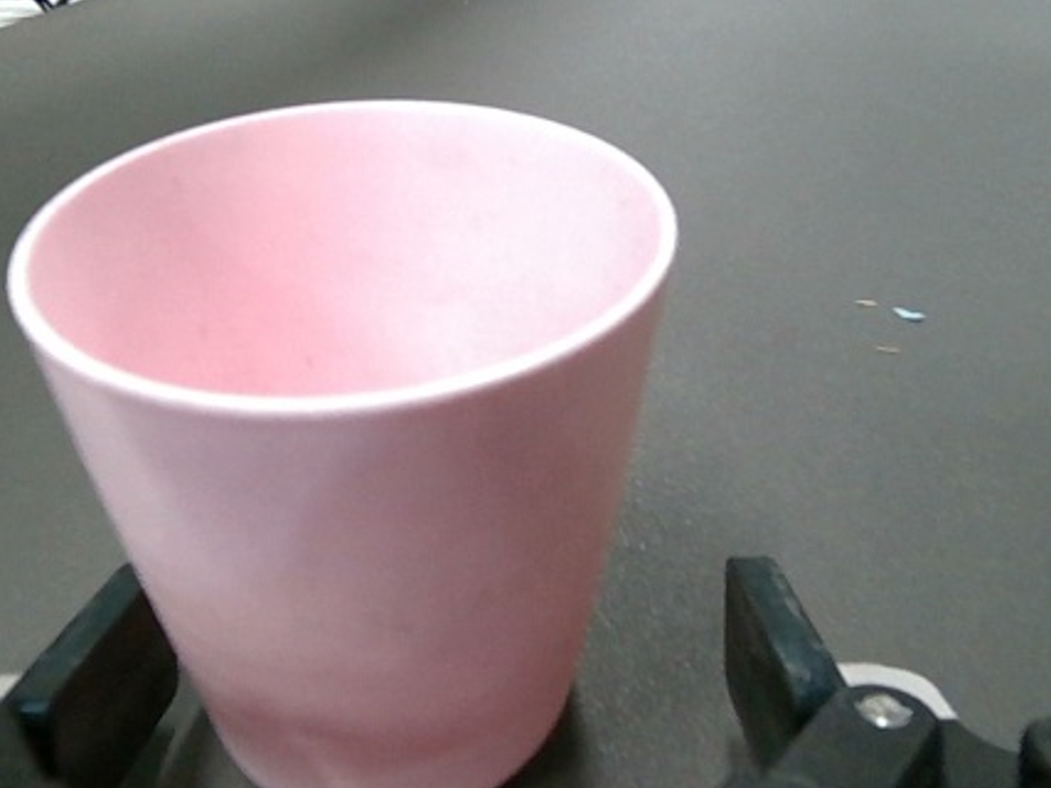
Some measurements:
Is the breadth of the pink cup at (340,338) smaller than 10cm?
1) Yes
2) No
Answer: 1
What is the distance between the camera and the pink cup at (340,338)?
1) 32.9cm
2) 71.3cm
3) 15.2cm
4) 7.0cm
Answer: 3
